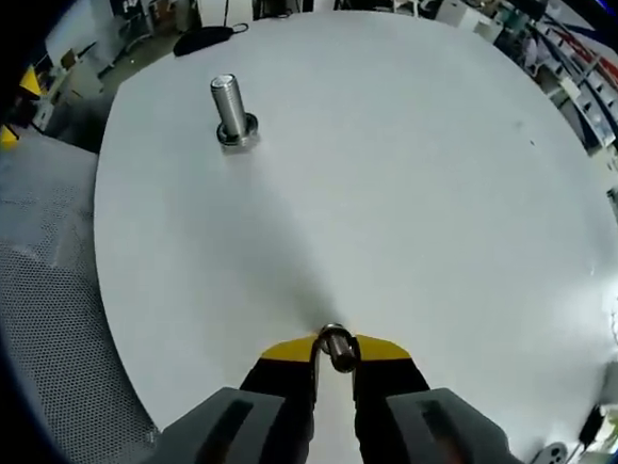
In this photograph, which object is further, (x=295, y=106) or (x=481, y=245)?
(x=295, y=106)

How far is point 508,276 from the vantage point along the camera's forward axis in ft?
0.47

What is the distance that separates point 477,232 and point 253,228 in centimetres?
18.7

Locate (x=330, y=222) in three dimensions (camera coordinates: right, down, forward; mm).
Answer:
(15, -7, 158)

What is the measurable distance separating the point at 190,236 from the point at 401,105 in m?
0.24

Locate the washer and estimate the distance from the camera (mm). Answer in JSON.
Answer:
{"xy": [334, 330], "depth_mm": 123}

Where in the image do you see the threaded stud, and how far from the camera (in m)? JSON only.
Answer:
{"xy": [227, 108], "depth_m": 0.138}

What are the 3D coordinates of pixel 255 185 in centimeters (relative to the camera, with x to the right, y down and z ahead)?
(-4.1, -3.6, 16.8)

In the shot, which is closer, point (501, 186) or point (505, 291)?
point (505, 291)

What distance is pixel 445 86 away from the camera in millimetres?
229

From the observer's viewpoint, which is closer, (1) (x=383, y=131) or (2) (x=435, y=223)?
(2) (x=435, y=223)

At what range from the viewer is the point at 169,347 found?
0.418 feet

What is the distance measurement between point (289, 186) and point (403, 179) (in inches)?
3.65

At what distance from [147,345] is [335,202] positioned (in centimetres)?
18.6

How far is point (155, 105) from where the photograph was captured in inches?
8.32

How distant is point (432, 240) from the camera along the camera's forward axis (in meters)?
0.15

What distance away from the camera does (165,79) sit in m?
0.23

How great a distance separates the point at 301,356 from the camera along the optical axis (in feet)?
0.27

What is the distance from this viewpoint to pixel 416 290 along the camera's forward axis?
5.62 inches
